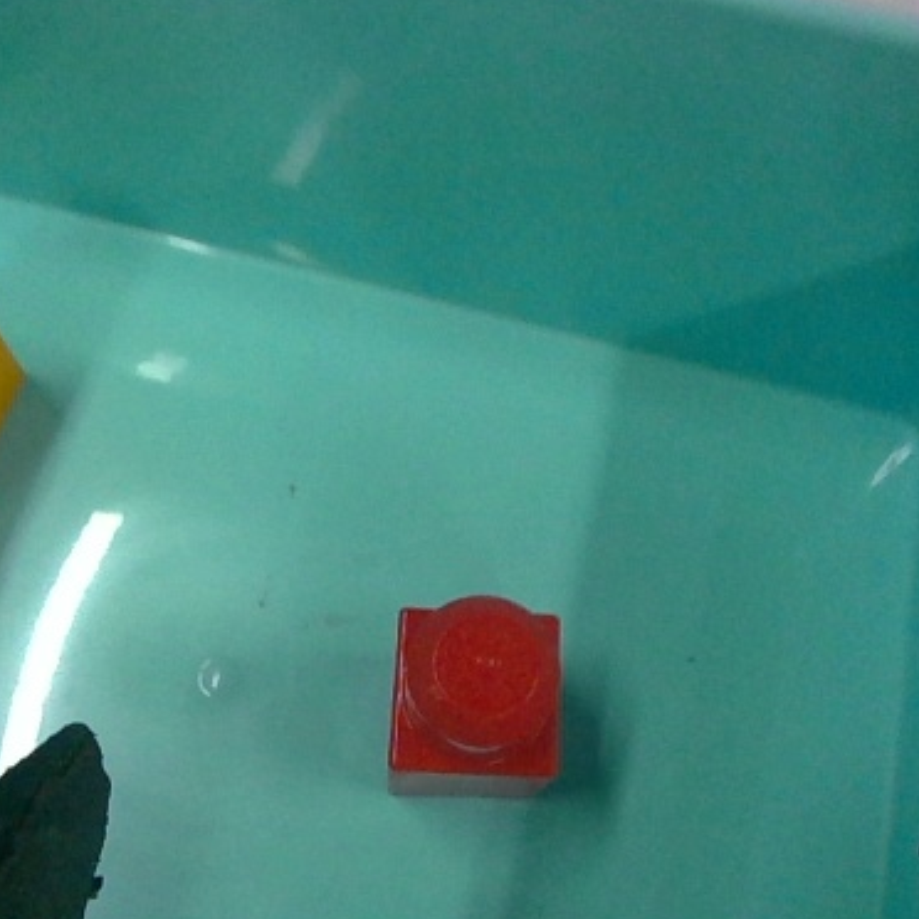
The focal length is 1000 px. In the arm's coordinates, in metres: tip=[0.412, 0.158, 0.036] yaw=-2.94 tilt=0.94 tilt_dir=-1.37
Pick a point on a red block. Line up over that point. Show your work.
Red block: at (475, 700)
Going straight down, the gripper lands at: (461, 875)
Error right in the image ≈ -0.001 m
Error up in the image ≈ 0.022 m
Image right, in the arm's axes = (cos(yaw), sin(yaw)) = (cos(-2.94), sin(-2.94)) = (-0.980, -0.200)
Image up, in the arm's axes = (-sin(yaw), cos(yaw)) = (0.200, -0.980)
Move = error right × image right + error up × image up = -0.001 × (-0.980, -0.200) + 0.022 × (0.200, -0.980) = (0.005, -0.021) m
New position = tip + move = (0.412, 0.158) + (0.005, -0.021) = (0.417, 0.137) m
Distance to move = √(0.005² + (-0.021)²) = 0.022 m
Lined up before the move (within 0.02 m)? 0.022 ≥ 0.02, so no
